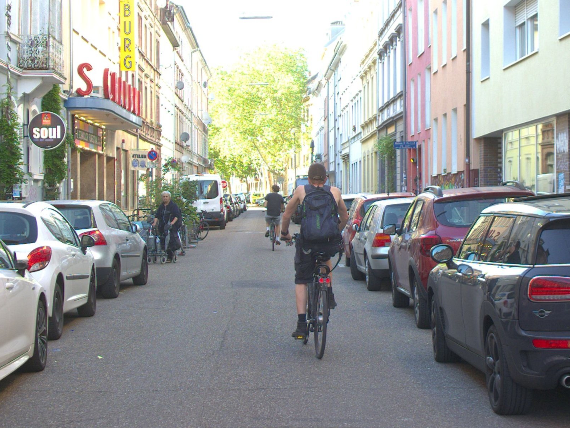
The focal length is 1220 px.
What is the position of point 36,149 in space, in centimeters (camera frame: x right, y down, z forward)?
(-653, -167, 3213)

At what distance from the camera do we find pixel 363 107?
76.6 meters

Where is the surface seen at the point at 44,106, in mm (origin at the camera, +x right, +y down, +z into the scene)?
(-6531, -2901, 33225)

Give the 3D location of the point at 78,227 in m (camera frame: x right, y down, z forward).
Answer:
(-2.43, 0.16, 14.40)

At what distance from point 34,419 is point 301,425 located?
1.87 m

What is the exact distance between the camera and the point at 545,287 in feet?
25.8

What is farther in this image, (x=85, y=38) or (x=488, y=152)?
(x=85, y=38)

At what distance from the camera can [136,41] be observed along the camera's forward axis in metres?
50.2

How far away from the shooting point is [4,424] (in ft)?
26.7

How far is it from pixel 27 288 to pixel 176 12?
71.7m

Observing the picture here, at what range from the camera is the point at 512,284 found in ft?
26.8

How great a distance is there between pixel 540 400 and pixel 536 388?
18cm

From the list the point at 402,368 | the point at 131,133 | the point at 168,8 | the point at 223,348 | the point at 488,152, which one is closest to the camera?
the point at 402,368

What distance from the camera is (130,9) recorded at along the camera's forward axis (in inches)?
2110

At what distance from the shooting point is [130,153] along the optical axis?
53643 mm

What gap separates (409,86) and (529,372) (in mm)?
43812

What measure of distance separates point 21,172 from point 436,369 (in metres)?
19.8

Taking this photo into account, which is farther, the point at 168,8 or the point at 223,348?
the point at 168,8

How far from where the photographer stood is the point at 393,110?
57931 mm

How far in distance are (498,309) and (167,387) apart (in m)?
2.80

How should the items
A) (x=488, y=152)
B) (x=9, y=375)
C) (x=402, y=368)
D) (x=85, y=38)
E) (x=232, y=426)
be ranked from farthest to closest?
(x=85, y=38) > (x=488, y=152) > (x=402, y=368) > (x=9, y=375) > (x=232, y=426)

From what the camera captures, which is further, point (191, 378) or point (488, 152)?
point (488, 152)

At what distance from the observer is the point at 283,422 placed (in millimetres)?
8156
